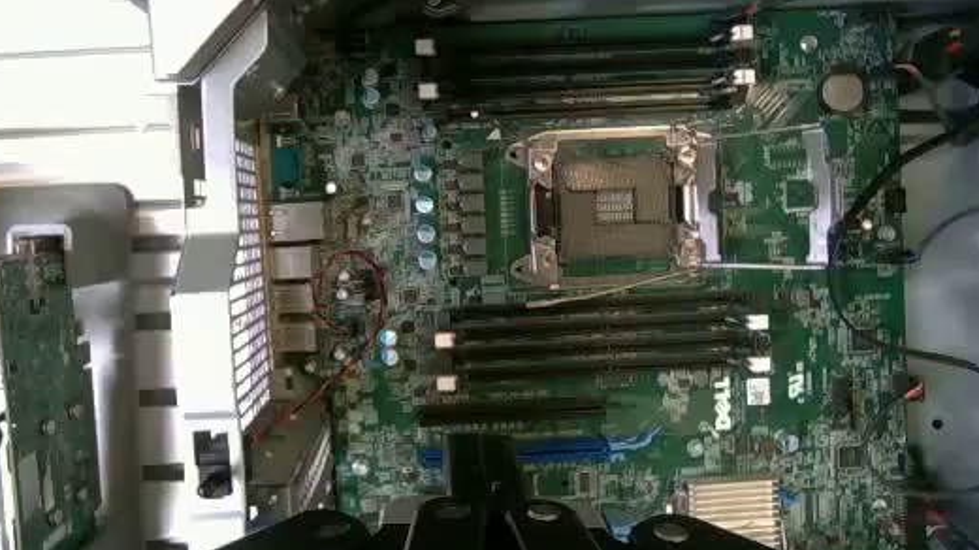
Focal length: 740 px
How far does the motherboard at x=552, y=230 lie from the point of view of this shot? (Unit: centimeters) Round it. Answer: Approximately 36 centimeters
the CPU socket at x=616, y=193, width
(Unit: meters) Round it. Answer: Approximately 0.09 meters
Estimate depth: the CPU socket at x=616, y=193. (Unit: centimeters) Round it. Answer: Approximately 36 centimeters
